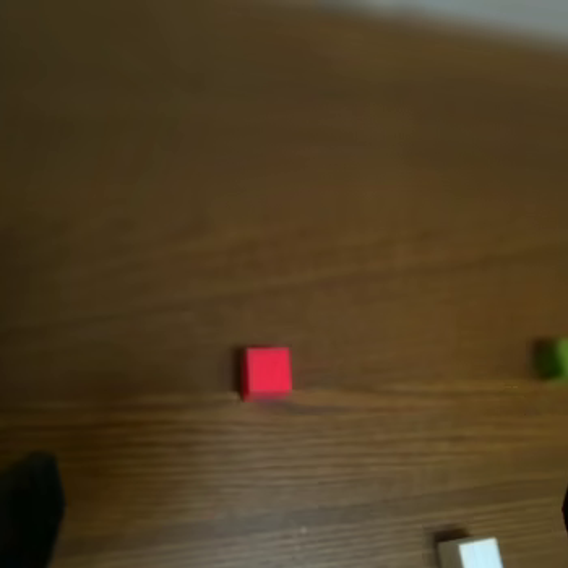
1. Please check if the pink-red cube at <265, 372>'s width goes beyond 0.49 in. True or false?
true
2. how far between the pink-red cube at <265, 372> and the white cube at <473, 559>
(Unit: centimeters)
16.6 cm
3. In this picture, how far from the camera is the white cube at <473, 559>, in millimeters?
312 mm
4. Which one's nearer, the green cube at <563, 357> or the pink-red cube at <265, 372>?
the pink-red cube
